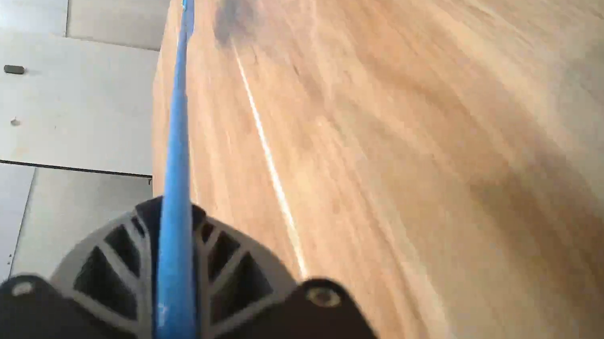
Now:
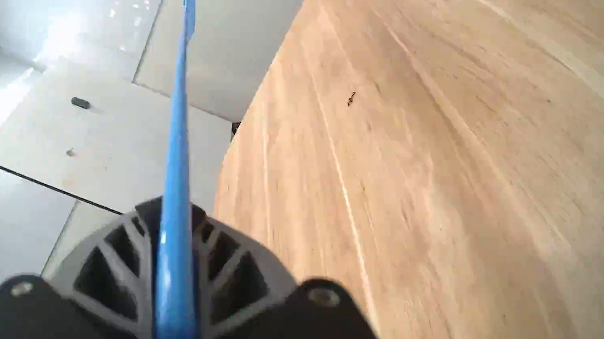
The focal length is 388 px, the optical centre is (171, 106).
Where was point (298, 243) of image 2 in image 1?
[211, 143]
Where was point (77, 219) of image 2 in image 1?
[40, 187]
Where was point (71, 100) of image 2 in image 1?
[4, 69]
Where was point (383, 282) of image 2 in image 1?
[285, 153]
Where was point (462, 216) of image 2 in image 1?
[353, 40]
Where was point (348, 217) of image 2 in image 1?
[247, 94]
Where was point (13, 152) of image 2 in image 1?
out of view
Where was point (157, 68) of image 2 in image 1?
[88, 16]
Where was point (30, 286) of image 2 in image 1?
on the gripper
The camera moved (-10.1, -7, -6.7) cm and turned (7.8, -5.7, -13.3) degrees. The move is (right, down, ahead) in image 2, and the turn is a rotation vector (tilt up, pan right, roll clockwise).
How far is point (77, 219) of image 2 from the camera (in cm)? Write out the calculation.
Match in image 1: (40, 187)
Lens distortion: small
Without the rotation = (40, 187) rotated by (-7.8, 5.7, 13.3) degrees = (57, 212)
Shift in x = 57 - 77 = -20 px
Pixels from centre = 57 - 171 = -114 px
Depth = (focal length · move right - pixels from centre · move ahead) / shift = (388 · (-10.1) - (-114) · (-6.7)) / (-20) = (-3918.8 - 763.8) / (-20) = -4682.6 / (-20) = 234.1 cm
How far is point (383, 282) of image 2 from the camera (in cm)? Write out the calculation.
Match in image 1: (285, 153)
Lens distortion: too large to triangulate
Estimated depth ≈ 34.3 cm
